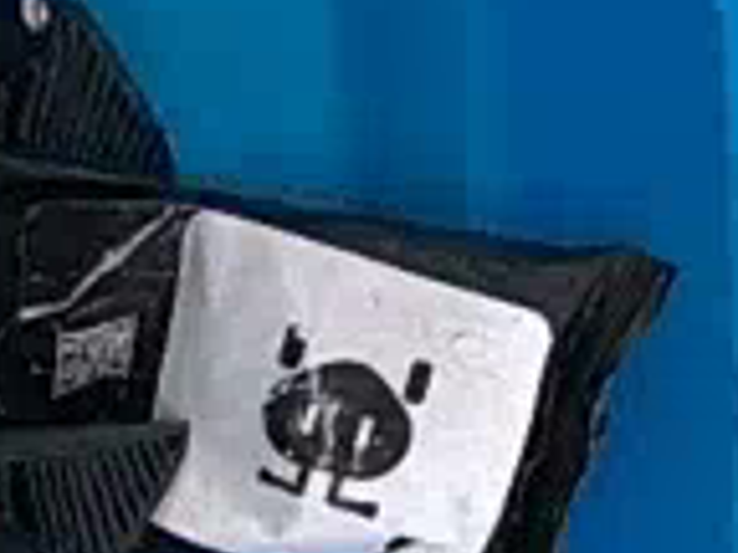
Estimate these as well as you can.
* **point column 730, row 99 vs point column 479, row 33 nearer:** point column 730, row 99
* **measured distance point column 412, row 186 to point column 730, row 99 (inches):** 2.9
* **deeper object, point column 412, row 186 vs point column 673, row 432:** point column 412, row 186
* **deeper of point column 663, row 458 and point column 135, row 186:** point column 663, row 458
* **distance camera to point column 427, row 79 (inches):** 9.8
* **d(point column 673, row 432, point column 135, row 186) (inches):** 4.4
